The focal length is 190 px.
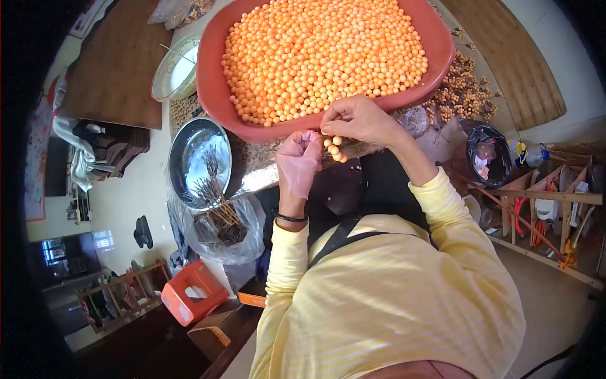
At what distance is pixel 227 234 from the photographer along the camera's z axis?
0.828 meters

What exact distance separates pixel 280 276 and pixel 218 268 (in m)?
0.859

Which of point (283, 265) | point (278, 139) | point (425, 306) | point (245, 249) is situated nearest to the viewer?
point (425, 306)

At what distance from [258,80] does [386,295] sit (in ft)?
1.358

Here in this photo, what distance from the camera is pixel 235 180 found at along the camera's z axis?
38.5 cm

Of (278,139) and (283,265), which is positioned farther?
(278,139)

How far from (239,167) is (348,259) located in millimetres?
281

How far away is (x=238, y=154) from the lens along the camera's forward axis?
0.378 meters

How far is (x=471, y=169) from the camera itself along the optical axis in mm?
607

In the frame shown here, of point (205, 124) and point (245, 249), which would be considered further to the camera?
point (245, 249)

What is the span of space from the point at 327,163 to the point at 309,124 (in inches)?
3.16

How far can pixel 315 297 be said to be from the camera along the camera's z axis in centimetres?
23.2

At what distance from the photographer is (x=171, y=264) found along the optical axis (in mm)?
934

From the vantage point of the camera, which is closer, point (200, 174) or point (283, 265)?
point (283, 265)

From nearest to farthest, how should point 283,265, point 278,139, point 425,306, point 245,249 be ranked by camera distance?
point 425,306 → point 283,265 → point 278,139 → point 245,249

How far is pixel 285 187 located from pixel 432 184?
0.782ft

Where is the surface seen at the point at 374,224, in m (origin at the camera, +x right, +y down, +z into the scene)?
(0.097, 0.064, 0.346)

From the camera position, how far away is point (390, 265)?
23.4cm

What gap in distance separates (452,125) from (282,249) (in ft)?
2.897

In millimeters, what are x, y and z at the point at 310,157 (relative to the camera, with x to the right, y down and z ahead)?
(-18, -49, 296)

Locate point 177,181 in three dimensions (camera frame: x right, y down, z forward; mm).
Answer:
(-348, -20, 372)

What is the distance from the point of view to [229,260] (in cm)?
70.5

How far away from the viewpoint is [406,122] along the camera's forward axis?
1.094 ft
